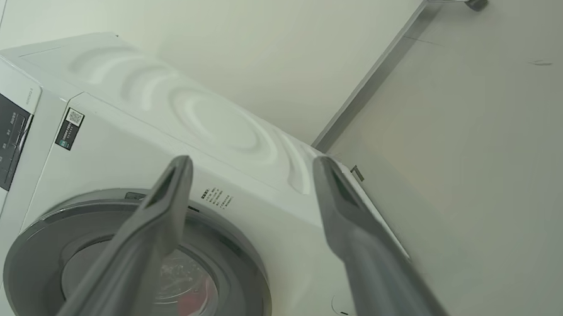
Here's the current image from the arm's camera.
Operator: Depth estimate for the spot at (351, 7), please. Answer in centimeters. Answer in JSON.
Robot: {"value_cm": 99.6}
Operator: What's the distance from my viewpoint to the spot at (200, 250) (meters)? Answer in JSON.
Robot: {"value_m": 0.533}
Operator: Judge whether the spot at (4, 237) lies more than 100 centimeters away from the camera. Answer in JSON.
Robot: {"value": false}
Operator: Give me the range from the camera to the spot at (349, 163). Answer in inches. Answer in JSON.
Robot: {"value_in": 42.7}
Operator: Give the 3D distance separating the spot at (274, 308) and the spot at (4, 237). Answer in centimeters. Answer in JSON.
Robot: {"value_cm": 51.6}
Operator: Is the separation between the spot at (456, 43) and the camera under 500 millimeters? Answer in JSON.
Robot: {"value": false}
